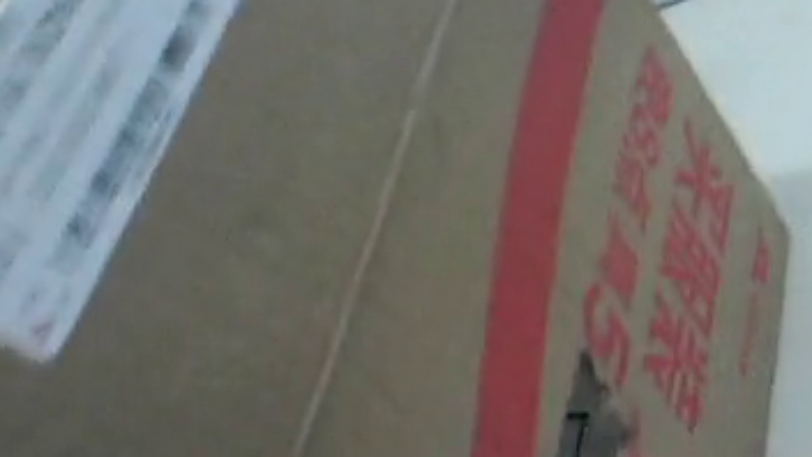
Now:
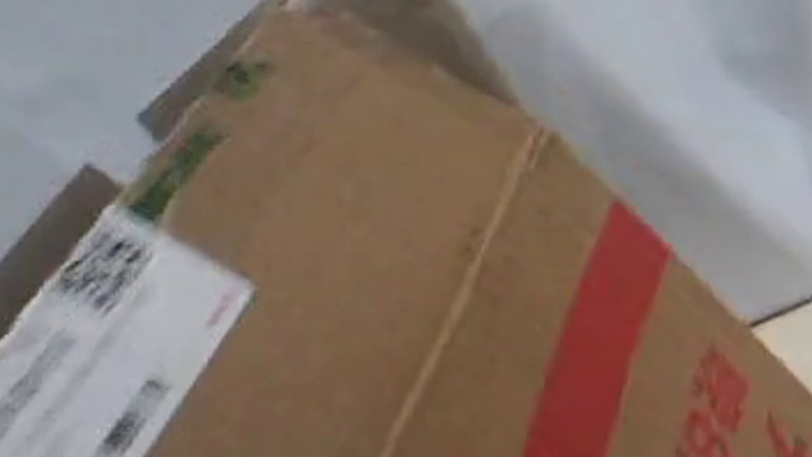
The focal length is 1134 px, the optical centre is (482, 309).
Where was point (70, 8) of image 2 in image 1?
out of view
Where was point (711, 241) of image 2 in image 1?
out of view
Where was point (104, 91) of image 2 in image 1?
out of view
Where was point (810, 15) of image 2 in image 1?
out of view
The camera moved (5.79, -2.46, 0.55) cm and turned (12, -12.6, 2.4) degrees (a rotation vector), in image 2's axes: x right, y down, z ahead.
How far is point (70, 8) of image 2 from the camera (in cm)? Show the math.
In image 1: out of view, so can't triangulate
Depth ≈ 49.1 cm
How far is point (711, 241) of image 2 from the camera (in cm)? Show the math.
In image 1: out of view, so can't triangulate
Depth ≈ 47.7 cm
